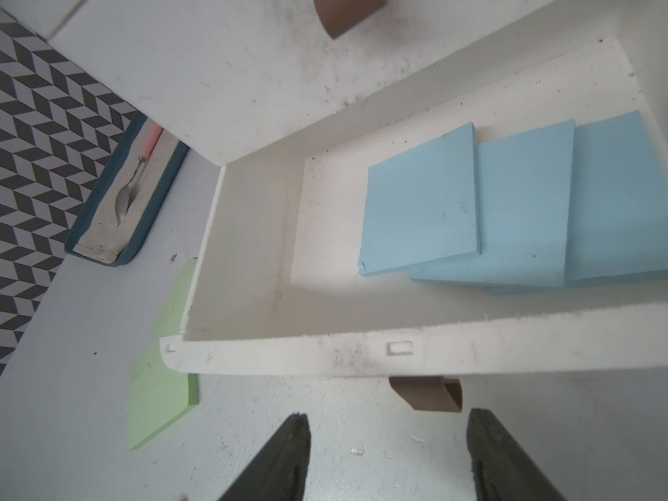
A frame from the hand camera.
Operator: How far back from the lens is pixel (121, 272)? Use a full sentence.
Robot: From the lens, pixel (121, 272) is about 37.1 cm away.
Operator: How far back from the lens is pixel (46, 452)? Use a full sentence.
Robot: From the lens, pixel (46, 452) is about 31.5 cm away.
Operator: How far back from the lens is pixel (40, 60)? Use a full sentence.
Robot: From the lens, pixel (40, 60) is about 49.7 cm away.
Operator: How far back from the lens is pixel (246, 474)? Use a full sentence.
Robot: From the lens, pixel (246, 474) is about 6.8 cm away.
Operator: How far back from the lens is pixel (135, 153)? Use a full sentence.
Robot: From the lens, pixel (135, 153) is about 48.0 cm away.
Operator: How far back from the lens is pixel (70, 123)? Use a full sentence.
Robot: From the lens, pixel (70, 123) is about 52.9 cm away.
